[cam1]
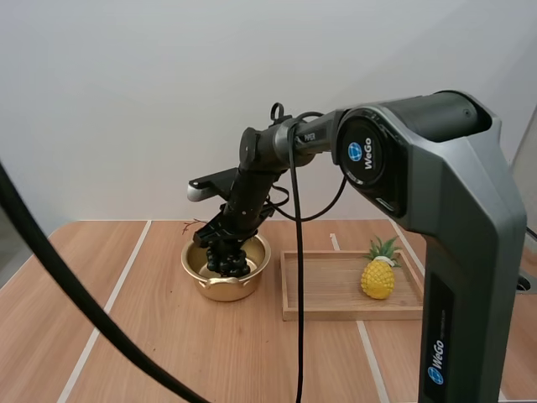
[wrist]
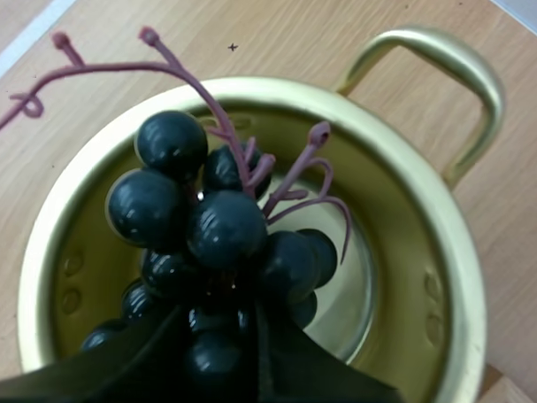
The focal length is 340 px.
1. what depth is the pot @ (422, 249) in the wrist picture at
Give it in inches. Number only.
4.9
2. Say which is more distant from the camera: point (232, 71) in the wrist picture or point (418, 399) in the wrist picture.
point (232, 71) in the wrist picture
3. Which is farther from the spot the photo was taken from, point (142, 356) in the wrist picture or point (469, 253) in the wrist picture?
point (469, 253) in the wrist picture
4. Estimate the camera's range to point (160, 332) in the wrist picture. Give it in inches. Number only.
3.2
